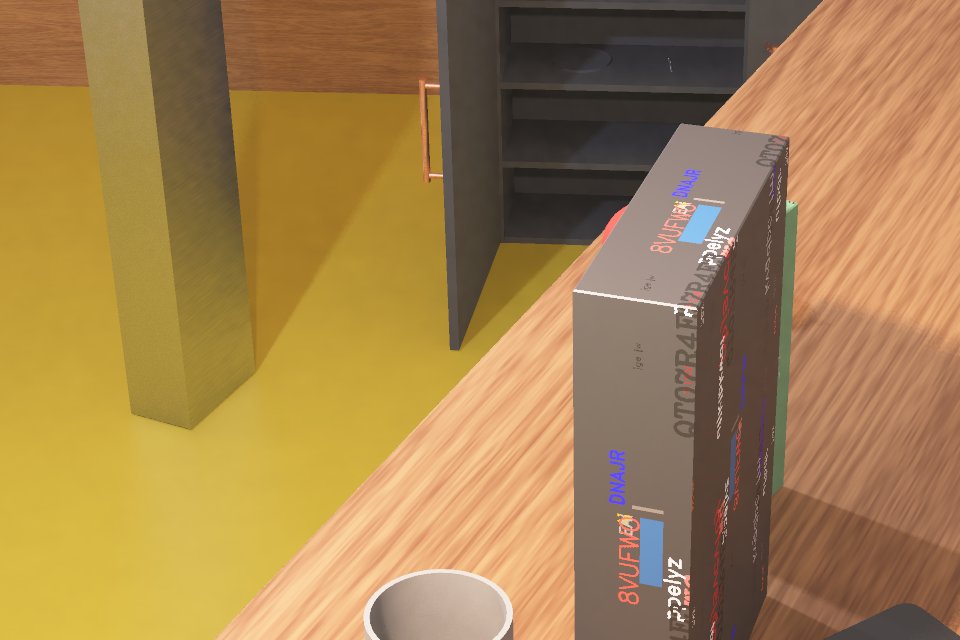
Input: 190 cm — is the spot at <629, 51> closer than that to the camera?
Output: No.
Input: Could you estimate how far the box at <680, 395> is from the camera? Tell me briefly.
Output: That's 96.4 cm.
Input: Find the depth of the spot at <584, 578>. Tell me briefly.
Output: 103.5 cm from the camera.
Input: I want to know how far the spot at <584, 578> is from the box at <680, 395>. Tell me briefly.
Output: I'd say 12.2 cm.
